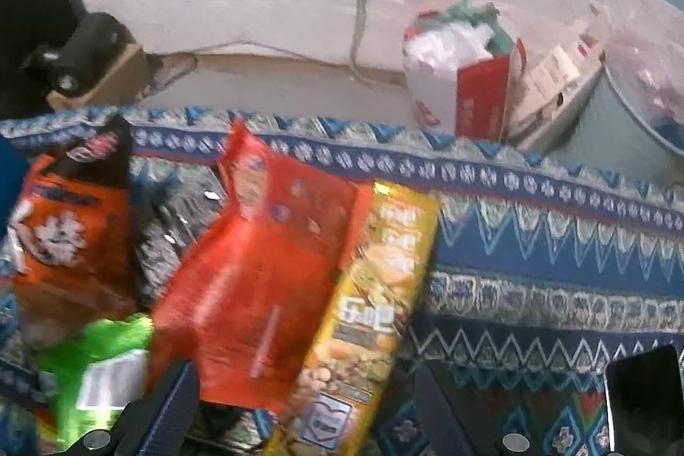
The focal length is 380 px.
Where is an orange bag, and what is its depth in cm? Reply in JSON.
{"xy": [242, 306], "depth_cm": 17.9}
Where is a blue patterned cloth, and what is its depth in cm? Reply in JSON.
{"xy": [560, 273], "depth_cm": 21.3}
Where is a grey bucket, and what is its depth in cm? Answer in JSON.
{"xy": [612, 139], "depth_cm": 45.2}
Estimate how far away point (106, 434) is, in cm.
7.2
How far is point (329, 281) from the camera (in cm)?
20.0
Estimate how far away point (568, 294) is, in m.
0.211
